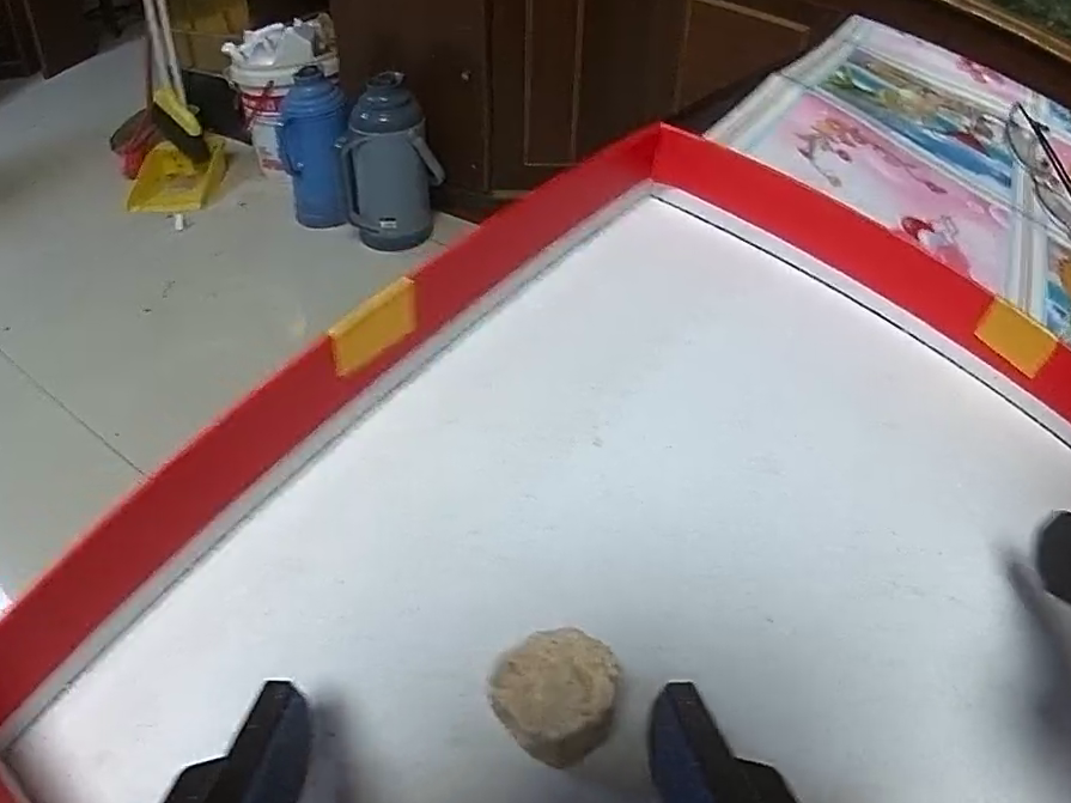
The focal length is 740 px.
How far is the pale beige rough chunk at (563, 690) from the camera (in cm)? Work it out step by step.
True size: about 2.2 cm
Edge pixels: (510, 733), (611, 652)
Size in the image = sqrt((611 - 510)^2 + (733 - 652)^2) = 129 px
Distance = focal length * true size / size in the image = 740 * 2.2 / 129 = 12.6 cm
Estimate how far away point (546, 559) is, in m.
0.147
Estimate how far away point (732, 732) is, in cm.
12.7
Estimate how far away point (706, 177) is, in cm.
21.1
